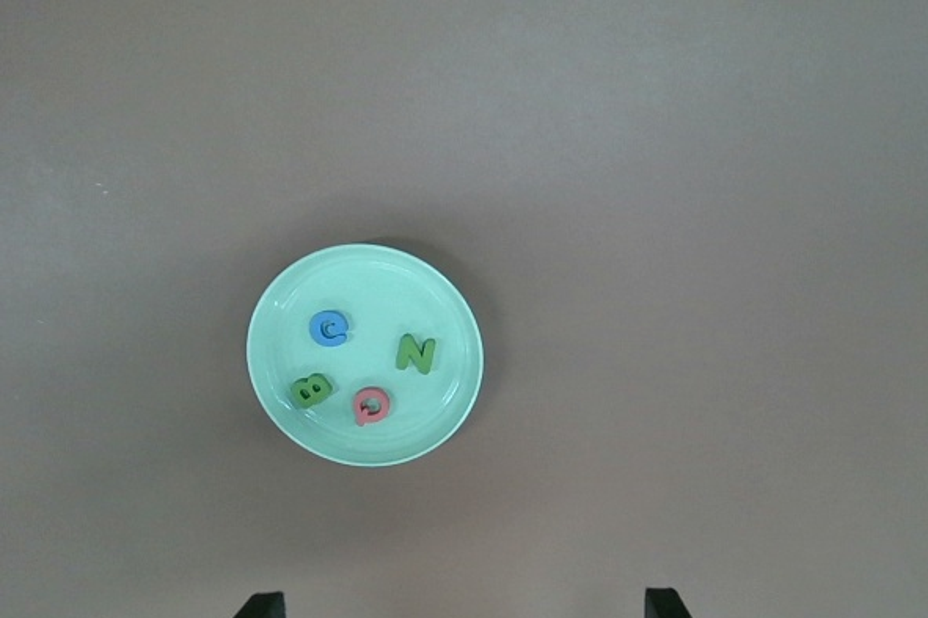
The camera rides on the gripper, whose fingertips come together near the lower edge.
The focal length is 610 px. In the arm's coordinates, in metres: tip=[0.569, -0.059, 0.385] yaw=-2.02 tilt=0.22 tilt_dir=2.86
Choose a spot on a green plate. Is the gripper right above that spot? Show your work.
Green plate: pixel (454, 305)
Spot straight below the gripper: (472, 309)
Error right in the image ≈ -0.015 m
Error up in the image ≈ 0.001 m
Image right, in the arm's axes = (cos(yaw), sin(yaw)) = (cos(-2.02), sin(-2.02)) = (-0.434, -0.901)
Image up, in the arm's axes = (-sin(yaw), cos(yaw)) = (0.901, -0.434)
Move = error right · image right + error up · image up = -0.015 · (-0.434, -0.901) + 0.001 · (0.901, -0.434) = (0.007, 0.013) m
Target = tip + move = (0.569, -0.059) + (0.007, 0.013) = (0.576, -0.046) m
Length of the move = √(0.007² + 0.013²) = 0.015 m
Lined up (within 0.02 m)? 0.015 < 0.02, so yes
